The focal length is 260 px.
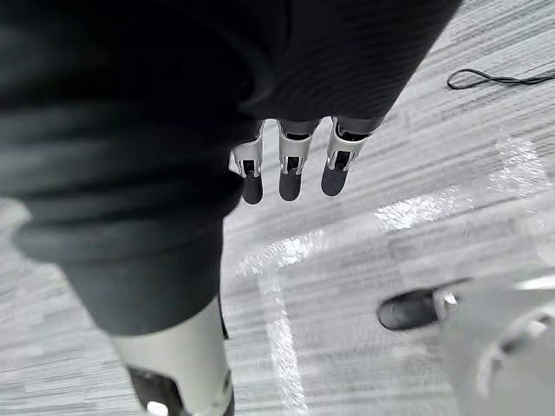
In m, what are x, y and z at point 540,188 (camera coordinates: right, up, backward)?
(0.485, 0.055, -0.464)

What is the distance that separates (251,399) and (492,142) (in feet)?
2.37

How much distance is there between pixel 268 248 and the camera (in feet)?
2.01

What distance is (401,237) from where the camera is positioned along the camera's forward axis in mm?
525

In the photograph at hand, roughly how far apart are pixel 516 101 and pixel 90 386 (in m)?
1.24

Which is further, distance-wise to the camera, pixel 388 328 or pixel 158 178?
pixel 388 328

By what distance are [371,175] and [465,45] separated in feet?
1.10

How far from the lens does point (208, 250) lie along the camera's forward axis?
0.06 meters

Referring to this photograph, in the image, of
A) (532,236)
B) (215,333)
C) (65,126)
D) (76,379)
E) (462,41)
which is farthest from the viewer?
(76,379)

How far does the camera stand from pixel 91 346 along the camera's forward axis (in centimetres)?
77.3

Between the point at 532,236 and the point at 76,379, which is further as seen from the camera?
the point at 76,379

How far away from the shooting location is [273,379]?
0.56m

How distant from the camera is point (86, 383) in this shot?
29.72 inches

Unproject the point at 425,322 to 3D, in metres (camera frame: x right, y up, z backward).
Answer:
(0.282, -0.189, -0.478)

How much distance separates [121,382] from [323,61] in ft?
2.97

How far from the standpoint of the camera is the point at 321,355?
21.24 inches

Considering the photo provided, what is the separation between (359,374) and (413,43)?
0.58 m

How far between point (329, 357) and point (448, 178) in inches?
16.90

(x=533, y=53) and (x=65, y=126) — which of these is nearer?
(x=65, y=126)

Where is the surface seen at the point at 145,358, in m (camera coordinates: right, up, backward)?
(-0.030, -0.034, -0.063)

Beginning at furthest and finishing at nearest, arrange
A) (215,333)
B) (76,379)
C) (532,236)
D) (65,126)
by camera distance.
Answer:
(76,379)
(532,236)
(215,333)
(65,126)

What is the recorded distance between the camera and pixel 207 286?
6.5 centimetres

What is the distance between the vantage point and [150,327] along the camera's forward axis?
6.0cm
